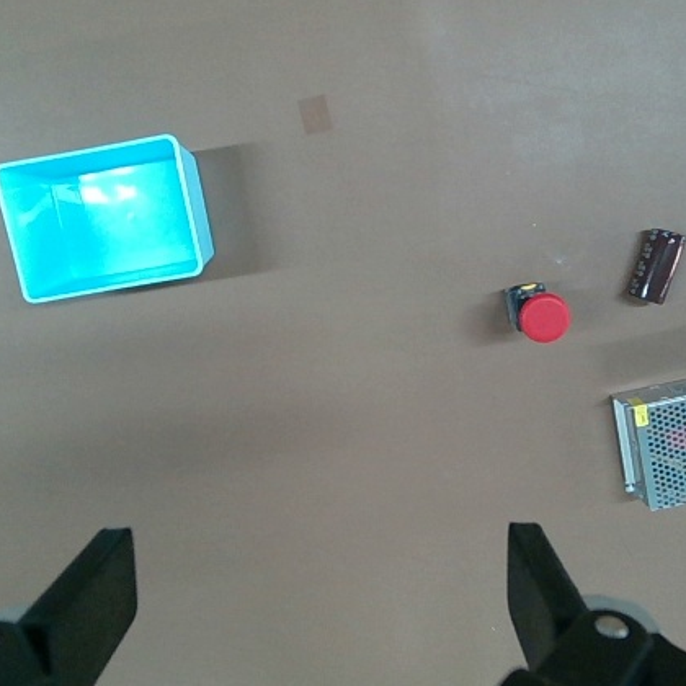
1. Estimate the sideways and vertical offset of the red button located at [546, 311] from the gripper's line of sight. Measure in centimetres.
right 14.9, up 2.6
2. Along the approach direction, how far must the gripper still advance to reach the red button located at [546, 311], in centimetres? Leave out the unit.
32.6
